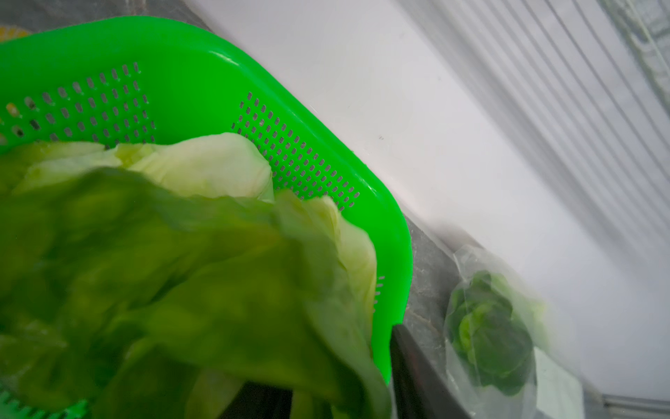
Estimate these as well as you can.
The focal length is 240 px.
From the camera's view, which way should the gripper move to get away from the white label seen at (559,387): right or left?
[A] left [B] right
Answer:
A
Imagine wiping the image blank with a sideways stroke beginning at the right border. Does the white label seen at (559,387) vanish ahead of the centre point?
[A] yes [B] no
Answer:
A
If someone accidentally deleted half the image and the part of the green basket seen at (133,79) survived, which half went, left or right?
[A] left [B] right
Answer:
B
